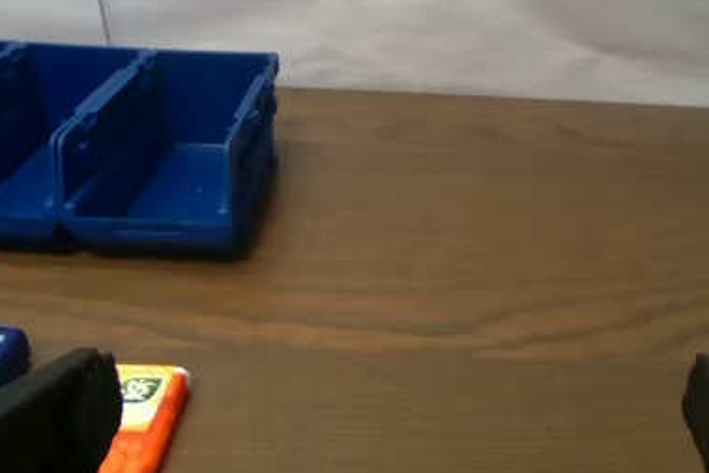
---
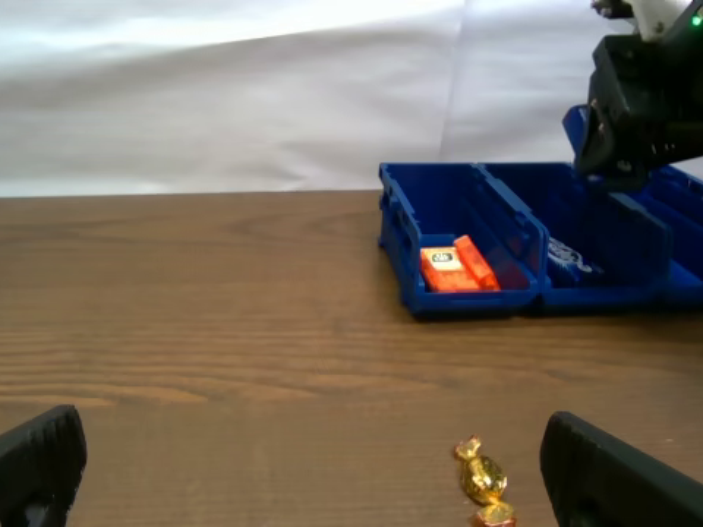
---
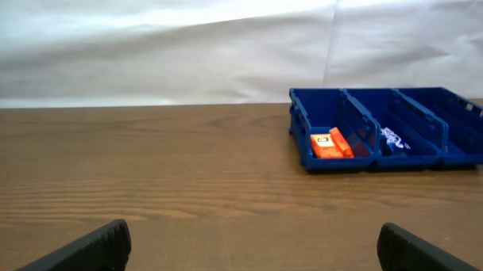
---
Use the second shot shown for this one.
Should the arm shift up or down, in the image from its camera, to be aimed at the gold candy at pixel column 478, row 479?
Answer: down
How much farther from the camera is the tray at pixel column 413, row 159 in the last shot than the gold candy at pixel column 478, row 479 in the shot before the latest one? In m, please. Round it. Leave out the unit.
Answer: 0.12
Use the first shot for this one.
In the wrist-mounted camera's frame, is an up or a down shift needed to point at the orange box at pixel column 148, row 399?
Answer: down
